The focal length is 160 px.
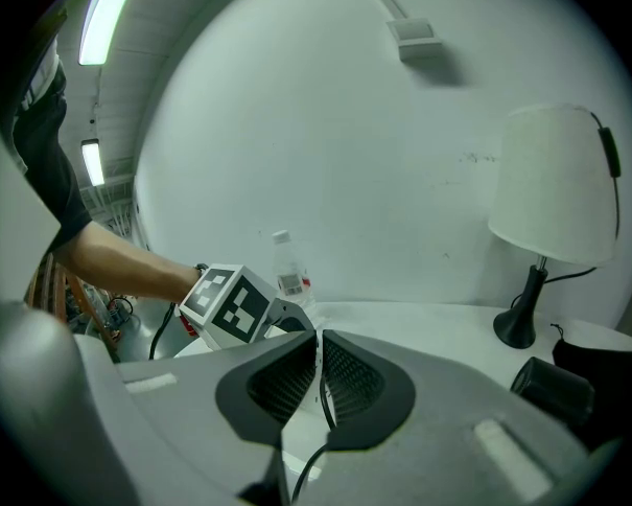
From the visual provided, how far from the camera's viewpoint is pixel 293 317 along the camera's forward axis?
0.230m

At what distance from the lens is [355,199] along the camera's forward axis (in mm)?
318

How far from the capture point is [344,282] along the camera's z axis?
405 millimetres

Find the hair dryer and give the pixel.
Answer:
(552, 388)

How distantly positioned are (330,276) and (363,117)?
375 millimetres

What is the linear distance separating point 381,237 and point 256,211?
0.362 metres

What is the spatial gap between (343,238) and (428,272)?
20.6cm

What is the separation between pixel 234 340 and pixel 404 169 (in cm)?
36.4

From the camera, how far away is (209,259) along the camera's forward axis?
2.403 ft

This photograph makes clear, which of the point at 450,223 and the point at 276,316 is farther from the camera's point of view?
the point at 450,223

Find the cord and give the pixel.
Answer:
(323, 401)

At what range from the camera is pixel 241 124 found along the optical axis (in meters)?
0.370

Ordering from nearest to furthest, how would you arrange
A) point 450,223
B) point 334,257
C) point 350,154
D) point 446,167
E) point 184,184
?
point 446,167, point 450,223, point 350,154, point 334,257, point 184,184

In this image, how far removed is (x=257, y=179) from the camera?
41.4 centimetres

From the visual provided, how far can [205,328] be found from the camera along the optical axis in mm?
111

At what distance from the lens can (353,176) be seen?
0.993 feet

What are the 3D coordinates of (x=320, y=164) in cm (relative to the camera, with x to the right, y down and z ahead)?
(0.9, -19.6, 32.4)

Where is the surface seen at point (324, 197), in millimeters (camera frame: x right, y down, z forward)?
(19, -127, 348)

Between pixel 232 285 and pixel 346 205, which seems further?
pixel 346 205
